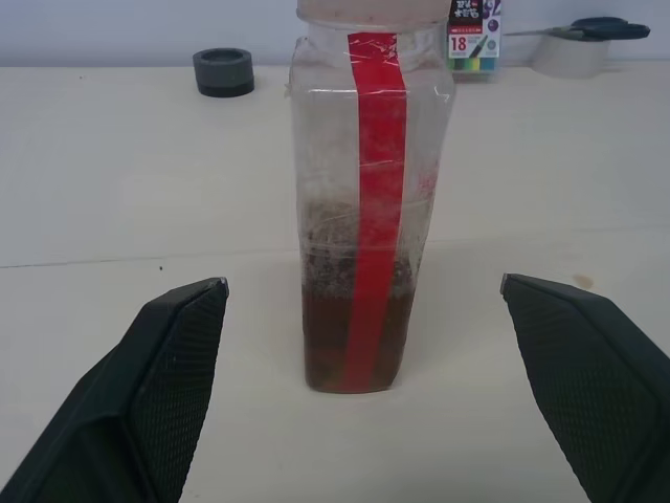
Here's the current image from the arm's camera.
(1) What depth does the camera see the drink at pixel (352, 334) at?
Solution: Maybe 0.159 m.
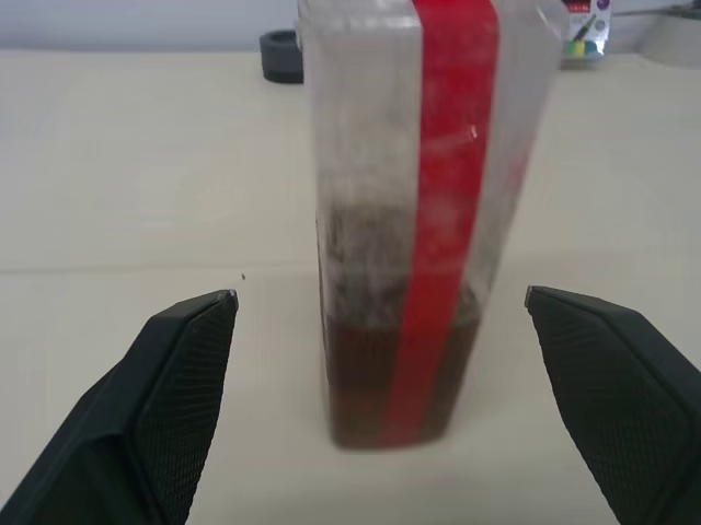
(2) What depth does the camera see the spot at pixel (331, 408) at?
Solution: Maybe 0.136 m.
